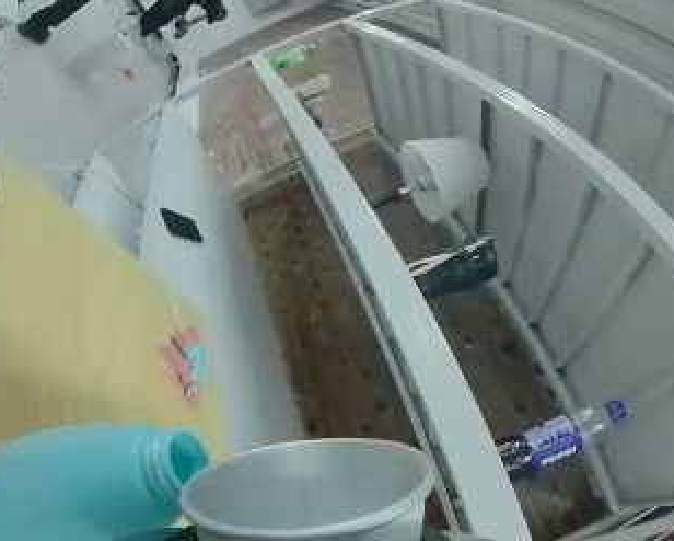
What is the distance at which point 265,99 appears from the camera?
269.8 cm

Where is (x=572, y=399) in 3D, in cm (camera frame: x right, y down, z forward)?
(65.8, 31.3, 76.5)

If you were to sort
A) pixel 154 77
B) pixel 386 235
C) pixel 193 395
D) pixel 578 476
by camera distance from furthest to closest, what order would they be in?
pixel 154 77
pixel 578 476
pixel 386 235
pixel 193 395

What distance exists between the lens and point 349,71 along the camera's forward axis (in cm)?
259.7

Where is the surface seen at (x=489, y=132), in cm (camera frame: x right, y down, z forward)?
(37.6, -35.9, 81.8)

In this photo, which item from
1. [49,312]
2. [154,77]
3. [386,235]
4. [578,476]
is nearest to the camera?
[49,312]

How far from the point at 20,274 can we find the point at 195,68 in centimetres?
518.3

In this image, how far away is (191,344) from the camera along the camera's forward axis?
1.192 feet

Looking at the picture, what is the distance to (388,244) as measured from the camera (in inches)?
19.17

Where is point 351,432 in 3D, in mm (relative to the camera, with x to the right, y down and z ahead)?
(49, 491, 931)

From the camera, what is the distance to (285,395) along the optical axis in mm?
955

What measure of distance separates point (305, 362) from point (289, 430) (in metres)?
0.318

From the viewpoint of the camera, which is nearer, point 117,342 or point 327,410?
point 117,342

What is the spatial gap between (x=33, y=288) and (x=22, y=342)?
52 mm

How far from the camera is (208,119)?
9.426ft

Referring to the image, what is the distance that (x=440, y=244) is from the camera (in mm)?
1319

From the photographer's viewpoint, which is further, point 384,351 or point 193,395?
point 384,351

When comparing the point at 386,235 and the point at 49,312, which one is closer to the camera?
the point at 49,312

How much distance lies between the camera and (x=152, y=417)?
259 millimetres

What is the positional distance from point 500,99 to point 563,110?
54.6 cm

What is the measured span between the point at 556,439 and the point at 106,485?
0.487 m

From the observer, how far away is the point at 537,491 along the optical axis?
2.276 ft

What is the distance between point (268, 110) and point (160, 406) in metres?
2.662
